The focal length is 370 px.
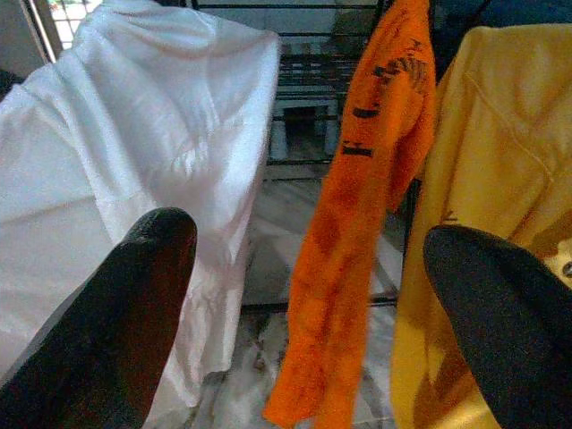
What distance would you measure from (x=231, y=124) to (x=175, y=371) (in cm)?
25.1

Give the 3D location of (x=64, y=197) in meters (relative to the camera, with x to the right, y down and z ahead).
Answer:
(-0.156, -0.012, 0.254)

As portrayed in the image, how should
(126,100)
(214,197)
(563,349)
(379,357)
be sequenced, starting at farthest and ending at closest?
(379,357) > (214,197) > (126,100) > (563,349)

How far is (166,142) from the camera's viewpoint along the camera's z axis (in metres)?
0.283

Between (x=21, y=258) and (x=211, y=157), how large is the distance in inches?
6.29

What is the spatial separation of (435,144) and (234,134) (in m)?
0.200

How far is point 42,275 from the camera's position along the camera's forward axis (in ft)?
0.862

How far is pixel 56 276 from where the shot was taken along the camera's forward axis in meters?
0.269

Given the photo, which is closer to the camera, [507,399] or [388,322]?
[507,399]

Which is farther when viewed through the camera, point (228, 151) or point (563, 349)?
point (228, 151)

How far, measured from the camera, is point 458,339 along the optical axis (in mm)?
86

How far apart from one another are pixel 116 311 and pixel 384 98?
10.45 inches

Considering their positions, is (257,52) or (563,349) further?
(257,52)

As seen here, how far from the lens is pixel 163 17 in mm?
267

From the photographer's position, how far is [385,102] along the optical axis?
280 mm

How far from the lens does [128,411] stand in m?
0.065

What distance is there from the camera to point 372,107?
0.288m

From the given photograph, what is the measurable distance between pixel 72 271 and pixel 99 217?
47 mm

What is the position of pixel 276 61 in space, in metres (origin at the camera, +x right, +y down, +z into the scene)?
(-0.010, -0.147, 0.346)

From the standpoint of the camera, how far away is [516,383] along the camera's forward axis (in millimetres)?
66

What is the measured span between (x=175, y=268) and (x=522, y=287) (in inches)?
2.82

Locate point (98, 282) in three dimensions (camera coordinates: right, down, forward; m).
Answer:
(-0.034, 0.012, 0.065)

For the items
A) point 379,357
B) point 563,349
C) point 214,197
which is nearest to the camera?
point 563,349
